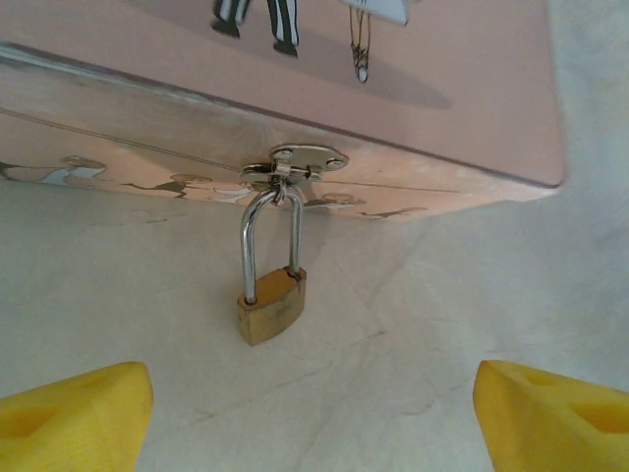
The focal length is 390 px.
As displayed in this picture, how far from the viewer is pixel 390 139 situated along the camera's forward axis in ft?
0.348

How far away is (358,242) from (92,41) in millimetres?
156

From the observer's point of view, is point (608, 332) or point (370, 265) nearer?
point (370, 265)

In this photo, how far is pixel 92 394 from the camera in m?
0.073

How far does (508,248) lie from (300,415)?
0.646 feet

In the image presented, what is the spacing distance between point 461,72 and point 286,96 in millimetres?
72

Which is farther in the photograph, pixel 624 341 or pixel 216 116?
pixel 624 341

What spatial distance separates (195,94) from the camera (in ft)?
0.257

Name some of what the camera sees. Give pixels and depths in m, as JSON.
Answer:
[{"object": "hasp", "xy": [296, 160], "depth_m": 0.103}]

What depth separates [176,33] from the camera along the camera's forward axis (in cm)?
7.8

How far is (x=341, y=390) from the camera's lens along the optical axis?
0.616 feet

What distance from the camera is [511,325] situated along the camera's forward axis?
0.269m

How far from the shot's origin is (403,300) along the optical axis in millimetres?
217

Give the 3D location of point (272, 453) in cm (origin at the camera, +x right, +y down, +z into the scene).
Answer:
(-1.6, 9.3, 16.5)

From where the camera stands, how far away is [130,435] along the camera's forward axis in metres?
0.083

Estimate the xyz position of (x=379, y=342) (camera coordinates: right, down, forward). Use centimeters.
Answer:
(3.8, 5.6, 20.4)

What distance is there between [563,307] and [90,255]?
1.106 feet

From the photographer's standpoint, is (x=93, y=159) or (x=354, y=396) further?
(x=354, y=396)
